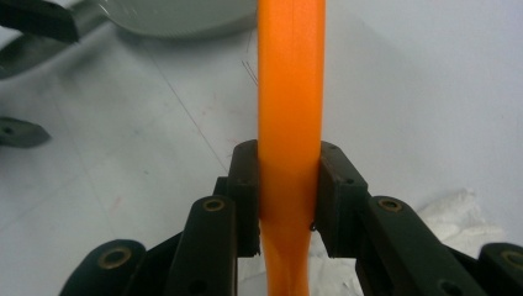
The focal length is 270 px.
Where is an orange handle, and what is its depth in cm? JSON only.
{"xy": [291, 19], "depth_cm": 8.1}
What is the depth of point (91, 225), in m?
0.194
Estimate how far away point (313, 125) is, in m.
0.088
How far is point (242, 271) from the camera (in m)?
0.167
